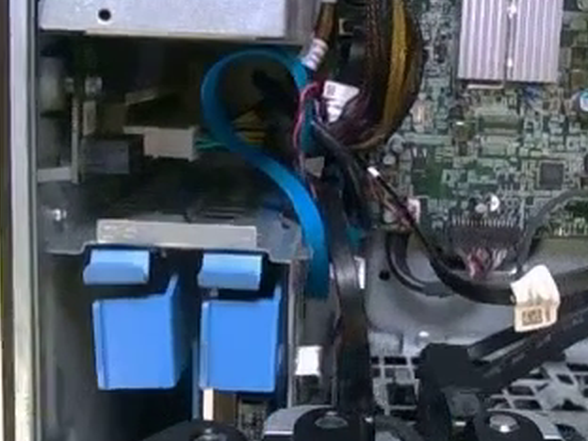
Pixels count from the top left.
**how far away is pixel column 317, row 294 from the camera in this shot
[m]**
0.261m

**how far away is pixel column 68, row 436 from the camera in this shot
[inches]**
9.7in

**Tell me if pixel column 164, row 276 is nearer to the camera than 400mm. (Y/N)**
Y

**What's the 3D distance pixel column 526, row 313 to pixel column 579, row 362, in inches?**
6.0in

